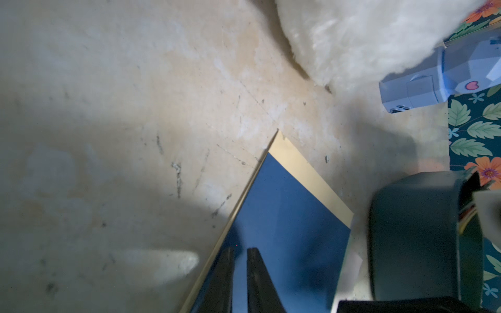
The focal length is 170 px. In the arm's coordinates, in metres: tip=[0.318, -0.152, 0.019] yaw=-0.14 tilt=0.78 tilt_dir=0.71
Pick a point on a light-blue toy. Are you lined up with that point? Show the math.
Light-blue toy: at (442, 72)
Where the gripper would land if it went straight down: (234, 250)
Gap right in the image ~ 0.230 m
Gap up in the image ~ 0.146 m
Image right, in the arm's axes = (cos(yaw), sin(yaw)) = (cos(-0.14), sin(-0.14)) = (0.990, -0.140)
Image up, in the arm's axes = (-sin(yaw), cos(yaw)) = (0.140, 0.990)
Move = gap right * image right + gap up * image up = 0.230 * (0.990, -0.140) + 0.146 * (0.140, 0.990) = (0.248, 0.112) m
Goal = tip + move = (0.318, -0.152) + (0.248, 0.112) = (0.566, -0.040) m
Distance to move = sqrt(0.248**2 + 0.112**2) = 0.272 m
Lined up (within 0.02 m)? 0.272 >= 0.02, so no
